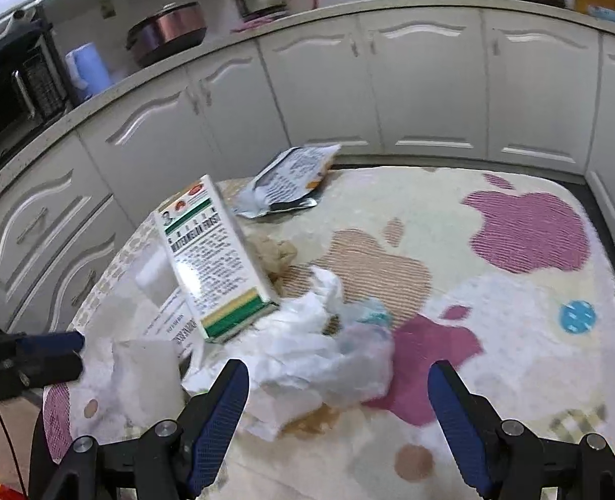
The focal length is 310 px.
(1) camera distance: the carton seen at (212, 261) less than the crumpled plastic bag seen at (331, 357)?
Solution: no
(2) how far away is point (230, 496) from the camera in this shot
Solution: 13.5cm from the camera.
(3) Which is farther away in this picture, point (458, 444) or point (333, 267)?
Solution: I'd go with point (333, 267).
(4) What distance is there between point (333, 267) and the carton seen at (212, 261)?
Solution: They're about 10.1cm apart.
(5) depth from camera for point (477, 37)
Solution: Its depth is about 78.3cm.
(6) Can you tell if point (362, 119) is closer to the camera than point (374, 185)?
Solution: no
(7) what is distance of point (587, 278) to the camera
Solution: It's roughly 16.5cm from the lens.
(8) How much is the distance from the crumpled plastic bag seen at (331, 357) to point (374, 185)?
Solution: About 22.3cm.
